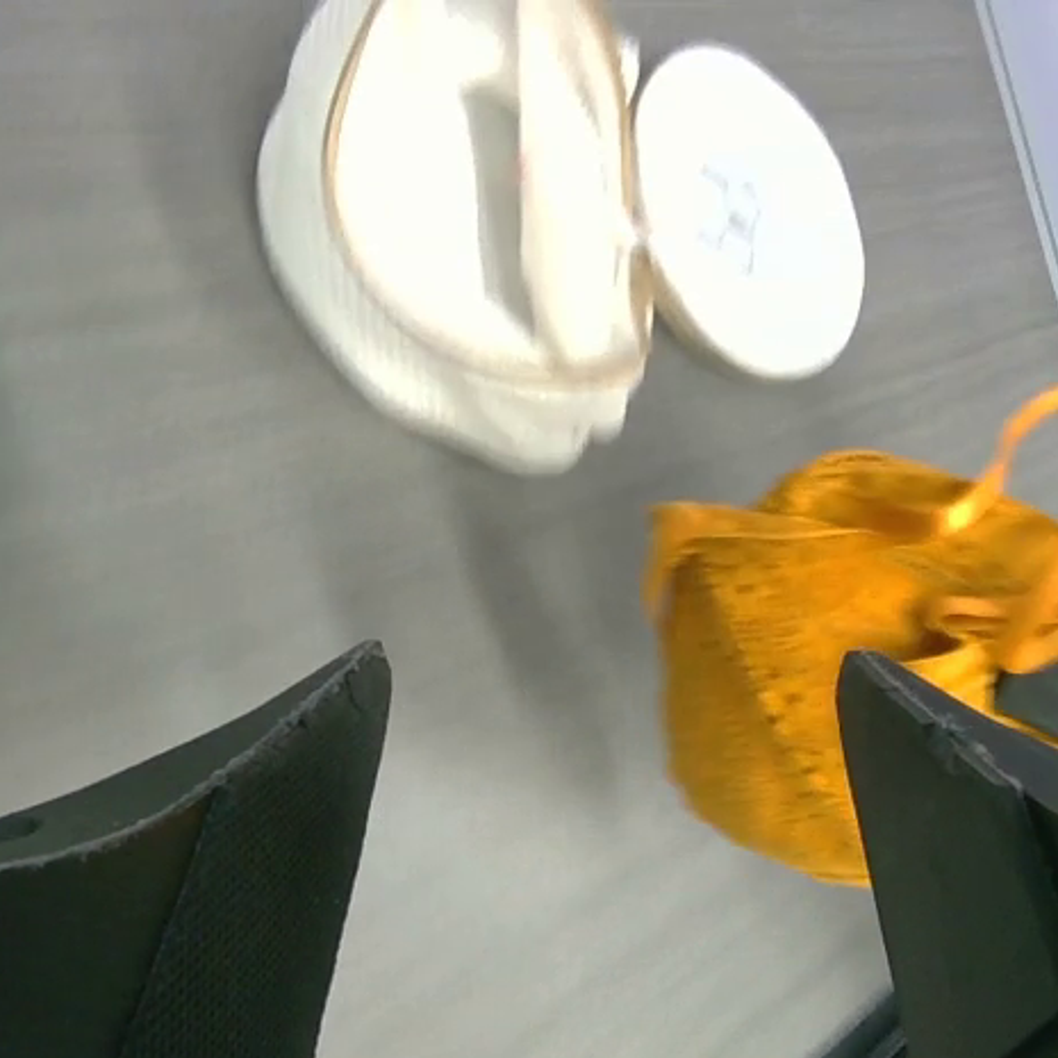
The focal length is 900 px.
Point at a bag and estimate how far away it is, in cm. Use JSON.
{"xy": [899, 558], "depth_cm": 22.5}
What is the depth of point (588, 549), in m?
0.377
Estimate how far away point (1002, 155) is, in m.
0.580
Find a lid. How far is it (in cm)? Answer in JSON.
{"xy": [754, 226], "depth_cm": 44.4}
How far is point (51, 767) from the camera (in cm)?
26.6
